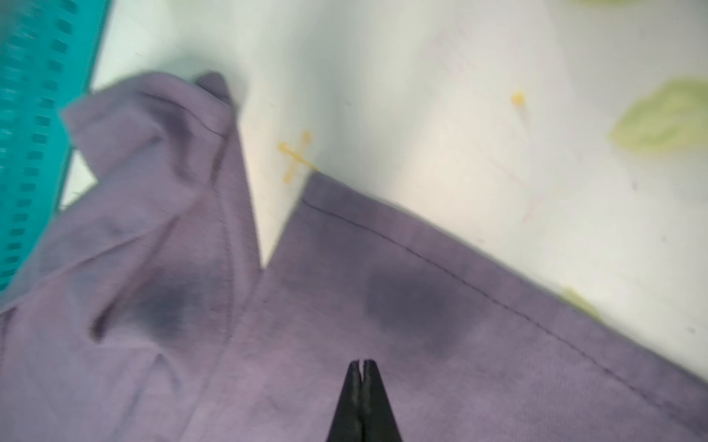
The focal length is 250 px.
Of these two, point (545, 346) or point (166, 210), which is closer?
point (545, 346)

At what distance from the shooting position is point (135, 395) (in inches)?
6.17

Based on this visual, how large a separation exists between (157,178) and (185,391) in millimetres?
112

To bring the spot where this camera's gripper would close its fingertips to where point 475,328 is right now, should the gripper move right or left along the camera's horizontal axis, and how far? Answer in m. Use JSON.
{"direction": "right", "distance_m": 0.050}

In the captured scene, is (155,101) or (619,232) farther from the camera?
(155,101)

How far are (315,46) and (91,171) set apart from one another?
135mm

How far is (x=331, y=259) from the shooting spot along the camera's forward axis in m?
0.122

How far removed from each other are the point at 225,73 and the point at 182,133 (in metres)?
0.038

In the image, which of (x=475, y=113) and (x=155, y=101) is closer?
(x=475, y=113)

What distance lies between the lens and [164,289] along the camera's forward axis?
5.45 inches

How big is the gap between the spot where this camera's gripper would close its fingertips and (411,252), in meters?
0.050

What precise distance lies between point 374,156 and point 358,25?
5.6cm

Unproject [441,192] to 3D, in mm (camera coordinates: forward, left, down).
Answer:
(106, -35, -14)

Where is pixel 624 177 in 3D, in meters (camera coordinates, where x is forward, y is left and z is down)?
(0.088, -0.094, -0.017)

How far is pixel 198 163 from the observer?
0.131 meters

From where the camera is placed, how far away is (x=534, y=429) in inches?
3.93

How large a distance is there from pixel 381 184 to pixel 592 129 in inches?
3.11

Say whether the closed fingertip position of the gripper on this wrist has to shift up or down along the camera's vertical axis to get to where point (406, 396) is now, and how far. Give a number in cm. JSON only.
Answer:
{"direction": "down", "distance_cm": 2.2}

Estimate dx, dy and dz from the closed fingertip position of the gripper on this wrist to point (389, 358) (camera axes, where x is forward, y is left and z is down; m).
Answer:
(0.022, -0.016, 0.007)

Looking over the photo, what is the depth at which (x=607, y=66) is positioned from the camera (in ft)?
0.287

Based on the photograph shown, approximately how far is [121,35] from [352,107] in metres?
0.164

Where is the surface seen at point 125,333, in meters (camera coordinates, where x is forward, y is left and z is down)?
(0.132, 0.124, 0.052)

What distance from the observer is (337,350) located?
4.86 inches

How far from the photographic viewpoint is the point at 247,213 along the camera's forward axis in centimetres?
13.3

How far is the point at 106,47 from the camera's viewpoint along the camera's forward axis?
0.162 m
